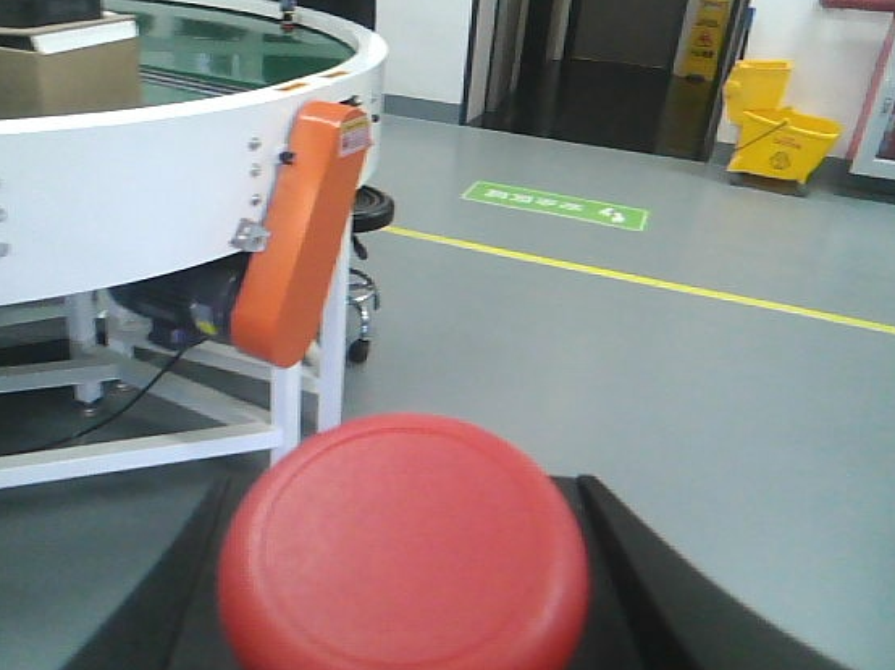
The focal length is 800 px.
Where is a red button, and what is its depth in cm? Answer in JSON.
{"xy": [406, 591], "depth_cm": 7.7}
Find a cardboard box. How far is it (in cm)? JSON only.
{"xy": [26, 58], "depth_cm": 103.5}
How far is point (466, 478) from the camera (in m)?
0.088
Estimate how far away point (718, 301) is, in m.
2.636
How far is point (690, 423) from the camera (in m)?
1.983
